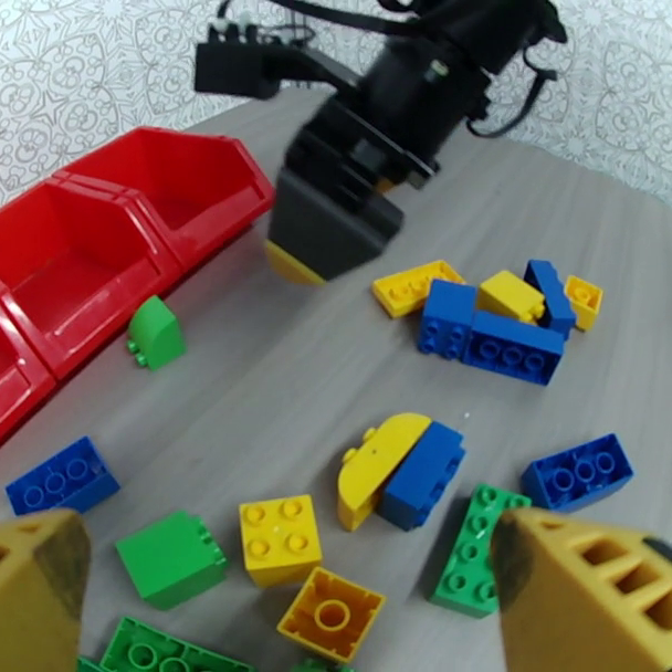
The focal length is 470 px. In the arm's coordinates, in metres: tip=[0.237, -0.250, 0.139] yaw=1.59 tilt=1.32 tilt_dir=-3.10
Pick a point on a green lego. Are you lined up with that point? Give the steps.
Green lego: pixel (174, 560)
Going straight down, the gripper lands at: (304, 624)
Gap right in the image ≈ -0.056 m
Gap up in the image ≈ 0.030 m
Image right, in the arm's axes = (cos(yaw), sin(yaw)) = (cos(1.59), sin(1.59)) = (-0.019, 1.000)
Image up, in the arm's axes = (-sin(yaw), cos(yaw)) = (-1.000, -0.019)
Move = gap right × image right + gap up × image up = -0.056 × (-0.019, 1.000) + 0.030 × (-1.000, -0.019) = (-0.029, -0.057) m
New position = tip + move = (0.237, -0.250) + (-0.029, -0.057) = (0.208, -0.307) m
Length of the move = √((-0.029)² + (-0.057)²) = 0.064 m
Lined up (within 0.02 m)? 0.064 ≥ 0.02, so no
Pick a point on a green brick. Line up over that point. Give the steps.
Green brick: pixel (465, 589)
Going straight down, the gripper lands at: (304, 624)
Gap right in the image ≈ 0.073 m
Gap up in the image ≈ 0.010 m
Image right, in the arm's axes = (cos(yaw), sin(yaw)) = (cos(1.59), sin(1.59)) = (-0.019, 1.000)
Image up, in the arm's axes = (-sin(yaw), cos(yaw)) = (-1.000, -0.019)
Move = gap right × image right + gap up × image up = 0.073 × (-0.019, 1.000) + 0.010 × (-1.000, -0.019) = (-0.011, 0.073) m
New position = tip + move = (0.237, -0.250) + (-0.011, 0.073) = (0.226, -0.177) m
Length of the move = √((-0.011)² + 0.073²) = 0.074 m
Lined up to begin with (within 0.02 m)? 0.074 ≥ 0.02, so no
